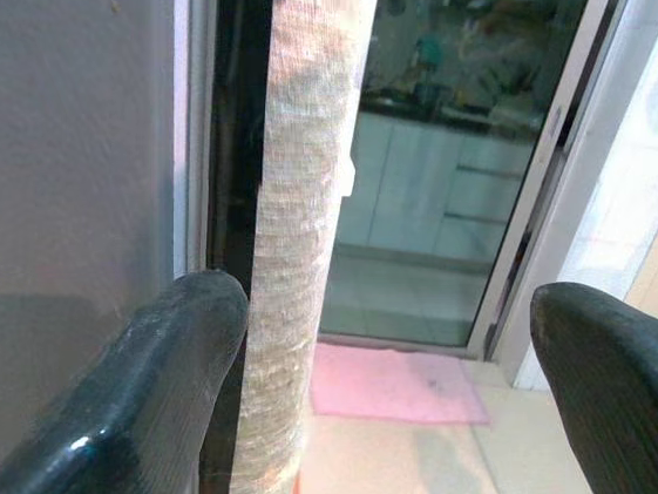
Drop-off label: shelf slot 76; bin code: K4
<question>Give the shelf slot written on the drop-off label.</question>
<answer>Shelf slot 76</answer>
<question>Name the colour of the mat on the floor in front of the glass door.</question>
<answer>The mat is pink.</answer>
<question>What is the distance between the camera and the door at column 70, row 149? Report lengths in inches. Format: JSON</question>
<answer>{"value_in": 5.1}</answer>
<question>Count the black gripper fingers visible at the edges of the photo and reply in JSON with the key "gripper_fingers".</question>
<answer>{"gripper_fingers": 2}</answer>
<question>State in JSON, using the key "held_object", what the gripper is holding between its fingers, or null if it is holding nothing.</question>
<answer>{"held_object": null}</answer>
